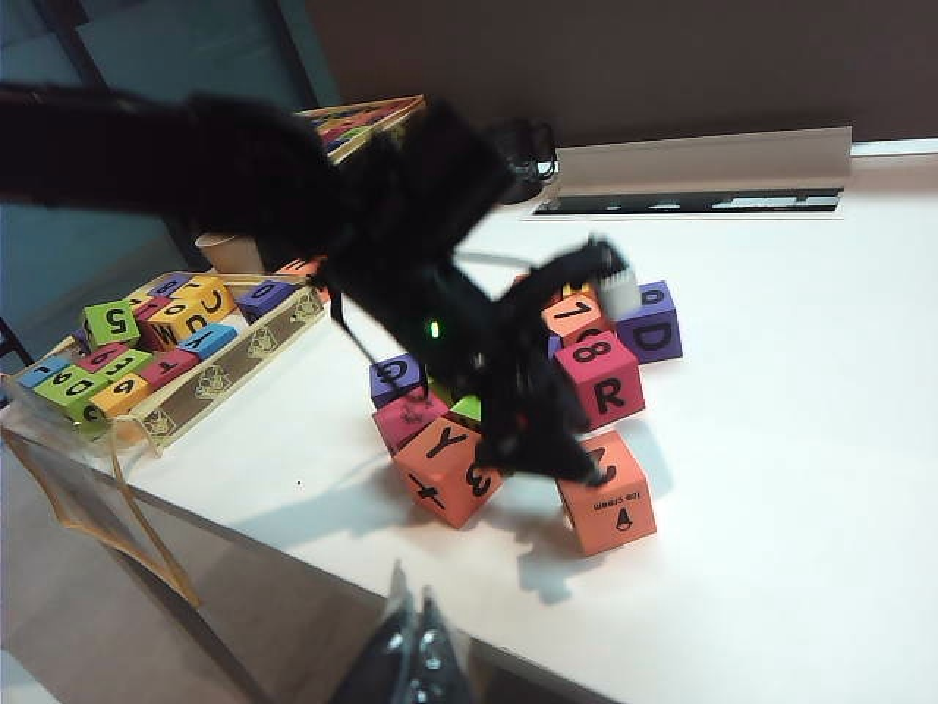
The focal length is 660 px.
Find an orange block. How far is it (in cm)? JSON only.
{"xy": [610, 514], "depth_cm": 41.6}
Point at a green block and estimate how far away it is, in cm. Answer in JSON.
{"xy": [109, 321], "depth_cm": 82.7}
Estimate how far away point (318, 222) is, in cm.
33.0
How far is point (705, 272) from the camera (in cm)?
67.1
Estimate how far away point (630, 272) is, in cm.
35.1
